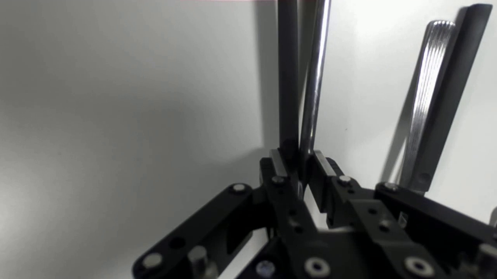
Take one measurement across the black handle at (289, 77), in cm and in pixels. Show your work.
True size ≈ 1.1 cm
Edge pixels: (278, 78), (298, 77)
Apparent size = √((298 - 278)² + (78 - 77)²) = 20 px
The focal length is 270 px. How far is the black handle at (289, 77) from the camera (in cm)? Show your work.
Depth = focal length · true size / apparent size = 270 · 1.1 / 20 = 14.8 cm
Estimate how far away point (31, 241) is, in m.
0.197
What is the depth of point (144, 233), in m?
0.197
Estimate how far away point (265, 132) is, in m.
0.172
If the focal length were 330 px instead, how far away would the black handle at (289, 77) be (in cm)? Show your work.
Depth = focal length · true size / apparent size = 330 · 1.1 / 20 = 18.2 cm
